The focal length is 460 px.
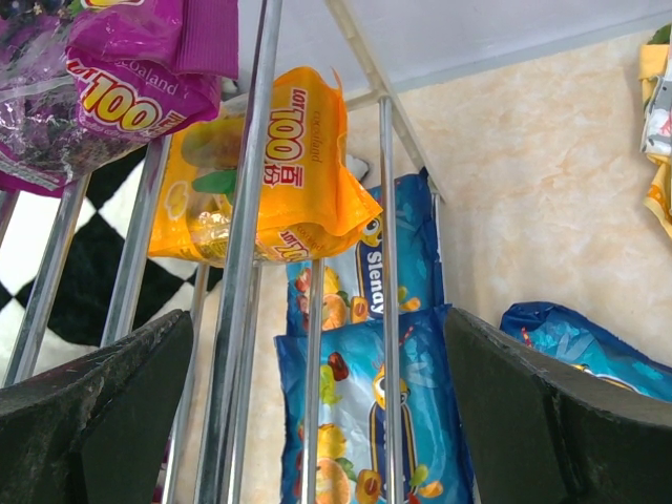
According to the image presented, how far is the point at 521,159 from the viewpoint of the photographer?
0.514m

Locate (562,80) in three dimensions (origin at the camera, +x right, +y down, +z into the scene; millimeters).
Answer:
(265, -201, 532)

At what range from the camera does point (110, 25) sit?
173 mm

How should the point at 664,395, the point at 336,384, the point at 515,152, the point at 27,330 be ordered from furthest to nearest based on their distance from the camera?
the point at 515,152 → the point at 336,384 → the point at 664,395 → the point at 27,330

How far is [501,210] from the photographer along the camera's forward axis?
1.641 feet

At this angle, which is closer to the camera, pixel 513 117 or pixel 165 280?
pixel 513 117

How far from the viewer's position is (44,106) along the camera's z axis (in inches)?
7.30

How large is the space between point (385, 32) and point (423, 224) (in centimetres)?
28.6

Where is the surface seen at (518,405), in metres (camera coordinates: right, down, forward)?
(0.037, 0.032, 0.093)

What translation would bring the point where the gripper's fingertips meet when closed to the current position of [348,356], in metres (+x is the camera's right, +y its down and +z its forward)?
(0.017, 0.079, 0.286)

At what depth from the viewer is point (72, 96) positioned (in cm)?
18.3

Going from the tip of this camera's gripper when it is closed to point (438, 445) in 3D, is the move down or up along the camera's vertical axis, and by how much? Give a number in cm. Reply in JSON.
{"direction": "down", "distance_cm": 14.0}

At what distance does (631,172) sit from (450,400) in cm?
29.3

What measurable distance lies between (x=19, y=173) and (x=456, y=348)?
0.718 ft

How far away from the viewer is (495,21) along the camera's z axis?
1.848ft

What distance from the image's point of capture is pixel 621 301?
414mm

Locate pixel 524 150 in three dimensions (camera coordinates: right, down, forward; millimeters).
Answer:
(214, -115, 517)

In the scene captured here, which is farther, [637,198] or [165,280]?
[165,280]

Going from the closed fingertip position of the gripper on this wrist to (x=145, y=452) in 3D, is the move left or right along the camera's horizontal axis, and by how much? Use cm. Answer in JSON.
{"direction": "left", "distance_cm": 4.0}

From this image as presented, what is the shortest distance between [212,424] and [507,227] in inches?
16.66

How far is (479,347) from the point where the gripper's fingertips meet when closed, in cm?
5.4

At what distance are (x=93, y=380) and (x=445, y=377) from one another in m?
0.354

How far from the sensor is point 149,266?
560 mm

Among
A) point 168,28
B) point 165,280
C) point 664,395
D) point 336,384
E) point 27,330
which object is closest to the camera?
point 168,28

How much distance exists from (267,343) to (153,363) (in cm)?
46.2

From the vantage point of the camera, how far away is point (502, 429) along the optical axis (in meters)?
0.101

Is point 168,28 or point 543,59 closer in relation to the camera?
point 168,28
